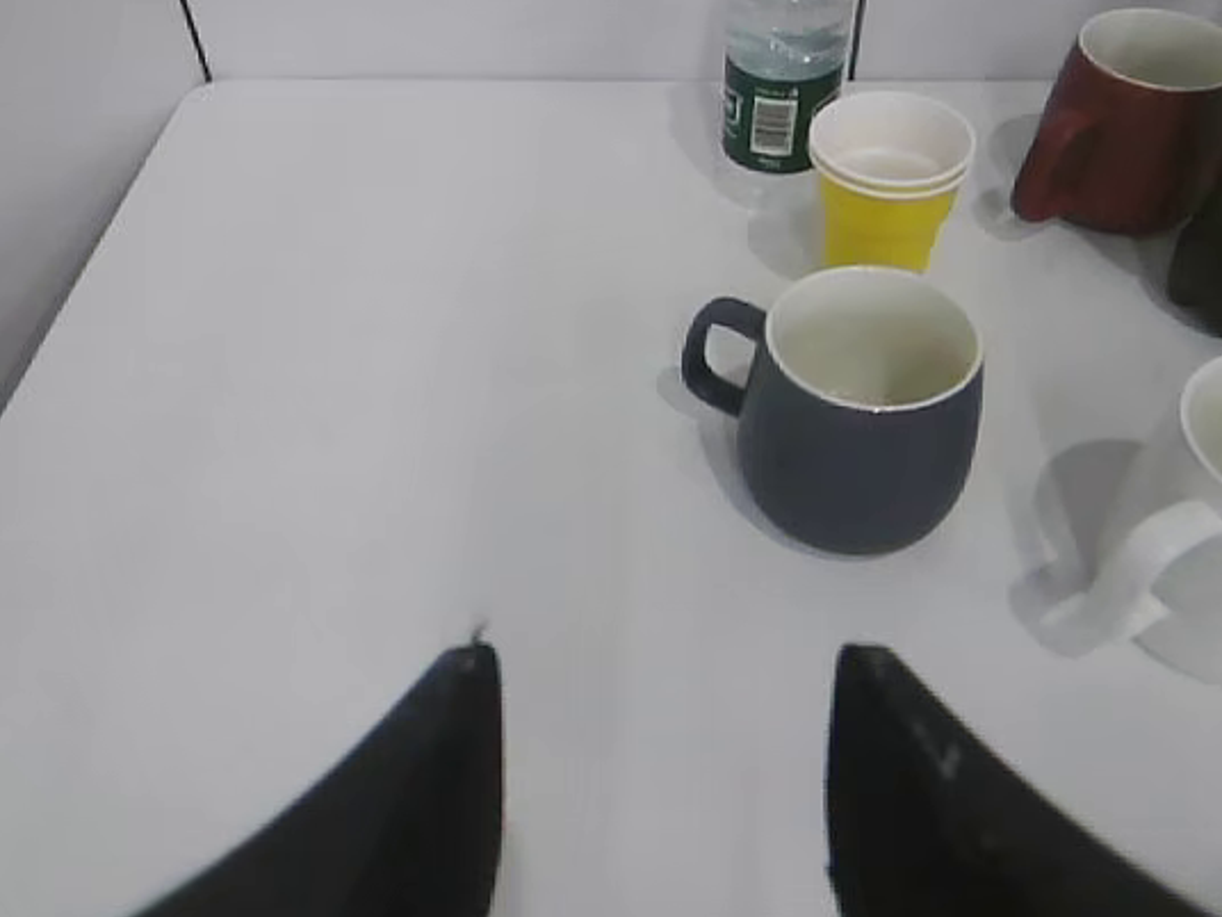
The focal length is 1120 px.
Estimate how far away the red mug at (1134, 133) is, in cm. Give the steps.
True size ~ 10.9 cm
Edges: (1096, 228), (1182, 14)
Size in the image = sqrt((1182 - 1096)**2 + (228 - 14)**2) = 231 px
Depth = focal length * true size / size in the image = 1120 * 10.9 / 231 = 52.8 cm
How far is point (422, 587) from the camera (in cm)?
41.9
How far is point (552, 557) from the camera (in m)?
0.428
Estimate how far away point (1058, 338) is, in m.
0.514
